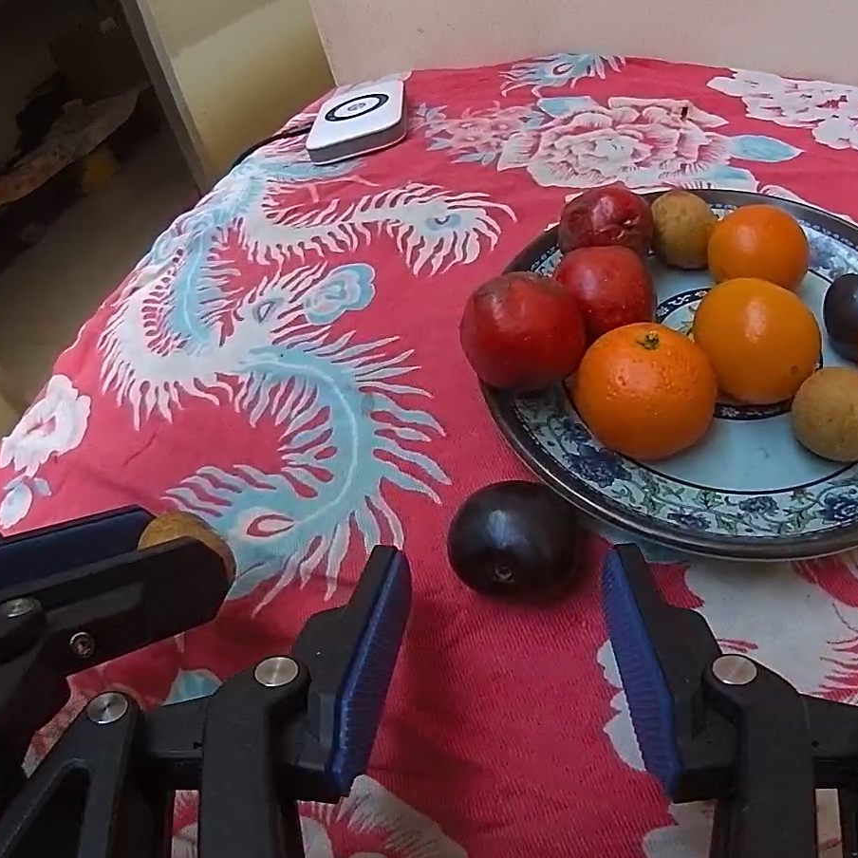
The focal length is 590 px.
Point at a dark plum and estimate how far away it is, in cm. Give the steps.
Position in the image: (514, 538)
Edge pixels: (449, 528), (584, 553)
Apparent size = sqrt((584 - 449)^2 + (553 - 528)^2) = 137 px
Physical size: about 2.9 cm
Depth = focal length * physical size / apparent size = 590 * 2.9 / 137 = 12.5 cm
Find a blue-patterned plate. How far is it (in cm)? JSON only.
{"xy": [745, 511], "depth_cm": 12.6}
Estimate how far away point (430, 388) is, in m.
0.176
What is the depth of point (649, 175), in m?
0.244
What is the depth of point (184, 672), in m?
0.126
